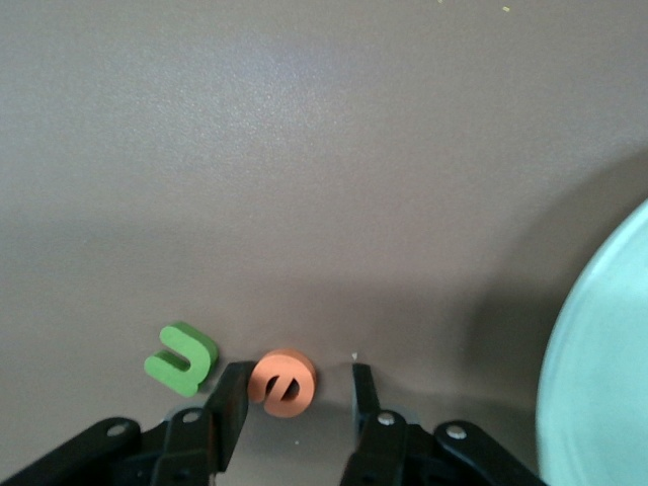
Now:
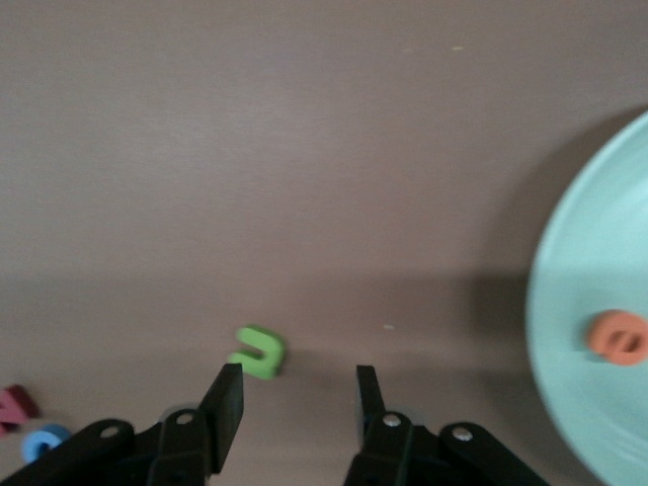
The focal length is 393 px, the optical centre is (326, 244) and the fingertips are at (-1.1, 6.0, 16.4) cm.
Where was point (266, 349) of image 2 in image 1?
[192, 356]
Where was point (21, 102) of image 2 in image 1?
out of view
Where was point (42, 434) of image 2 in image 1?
out of view
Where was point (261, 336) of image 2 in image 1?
[189, 340]
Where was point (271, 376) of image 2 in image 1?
[192, 391]
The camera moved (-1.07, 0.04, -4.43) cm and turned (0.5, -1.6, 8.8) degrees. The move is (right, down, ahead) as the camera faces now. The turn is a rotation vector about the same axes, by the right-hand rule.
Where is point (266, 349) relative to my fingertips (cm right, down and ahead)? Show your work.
Same point in image 1: (192, 356)
Lens distortion: small
Corrected for the turn = (192, 356) rotated by (-0.5, 1.6, -8.8) degrees = (223, 377)
Parallax in x = 223 - 266 = -43 px
Pixels from centre = 223 - 326 = -103 px
Depth = (focal length * move right - pixels from centre * move ahead) / parallax = (393 * (-1.07) - (-103) * (-4.43)) / (-43) = (-420.51 - 456.29) / (-43) = -876.8 / (-43) = 20.4 cm
Right of the camera = (x - centre x) * depth / focal length = (266 - 326) * 20.4 / 393 = -3.1 cm
Down from the camera = (y - centre y) * depth / focal length = (349 - 244) * 20.4 / 393 = 5.5 cm
From the fingertips = (right, down, depth) - fingertips = (-3.1, 5.5, 20.4) - (-1.1, 6.0, 16.4) = (-2.0, -0.5, 4.0) cm
Between the fingers? no
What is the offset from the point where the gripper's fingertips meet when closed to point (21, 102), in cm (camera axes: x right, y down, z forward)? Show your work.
Same point in image 1: out of view, so can't triangulate
Estimated depth ~ 21.0 cm
Right of the camera ~ -16.5 cm
Down from the camera ~ -7.7 cm
From the fingertips = (right, down, depth) - fingertips = (-16.5, -7.7, 21.0) - (-1.1, 6.0, 16.4) = (-15.4, -13.7, 4.6) cm
Between the fingers? no
